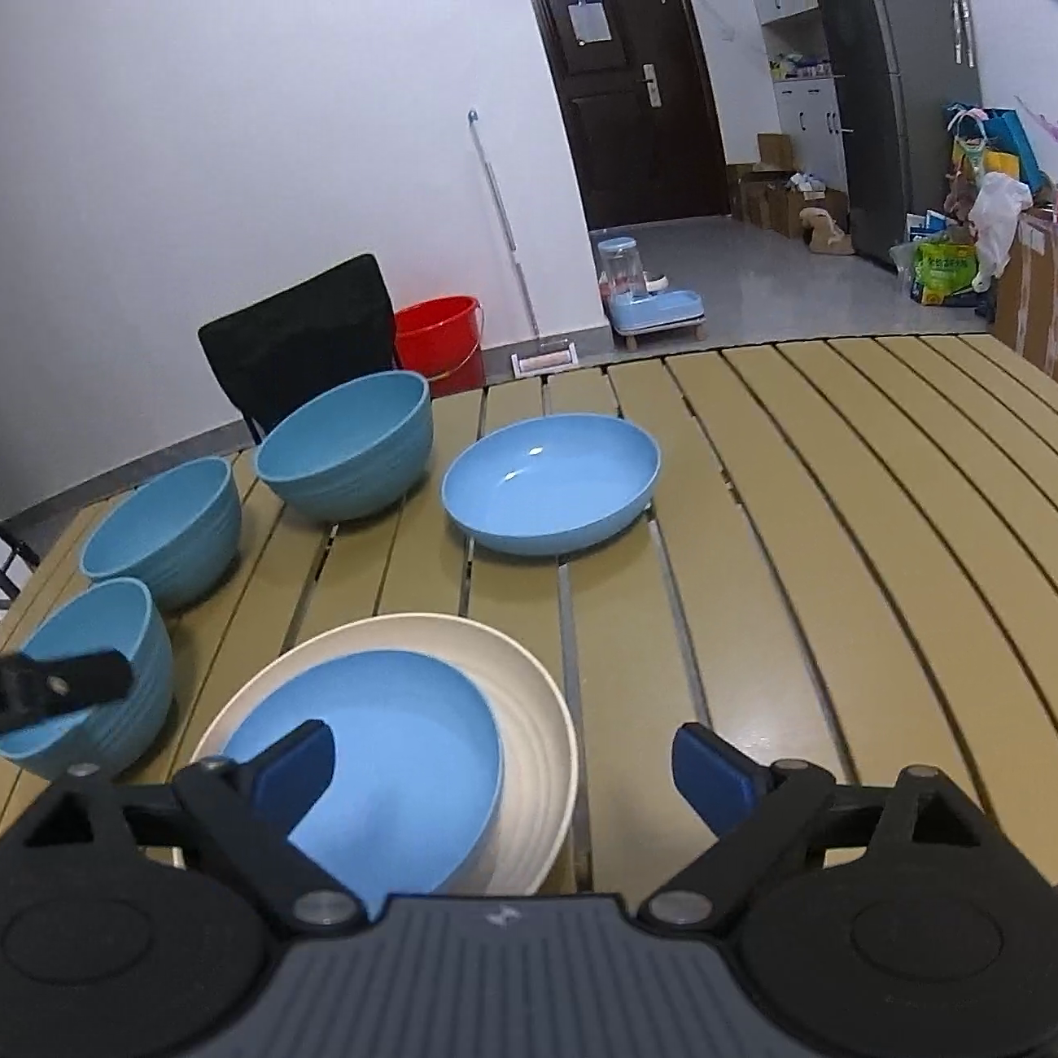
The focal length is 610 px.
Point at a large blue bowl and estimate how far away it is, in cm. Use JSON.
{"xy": [383, 446], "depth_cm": 38.1}
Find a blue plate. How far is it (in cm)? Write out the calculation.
Location: (555, 483)
Edge pixels: (444, 505), (659, 465)
Size in pixels = sqrt((659 - 444)**2 + (505 - 465)**2) = 219 px
Physical size ~ 13.6 cm
Distance from the camera = focal length * physical size / size in pixels = 610 * 13.6 / 219 = 37.9 cm
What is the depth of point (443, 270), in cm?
159.4
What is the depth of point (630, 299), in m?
1.67
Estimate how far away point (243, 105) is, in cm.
118.7
